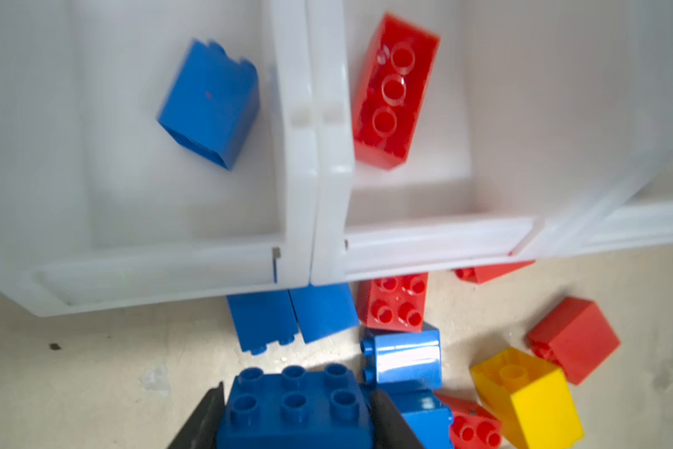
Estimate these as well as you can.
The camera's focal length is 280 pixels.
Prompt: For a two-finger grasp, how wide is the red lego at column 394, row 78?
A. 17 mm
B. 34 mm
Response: B

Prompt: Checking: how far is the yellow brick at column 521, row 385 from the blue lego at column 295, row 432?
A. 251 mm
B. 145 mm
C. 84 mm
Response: B

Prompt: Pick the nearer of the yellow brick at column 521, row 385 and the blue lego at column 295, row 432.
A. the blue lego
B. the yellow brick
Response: A

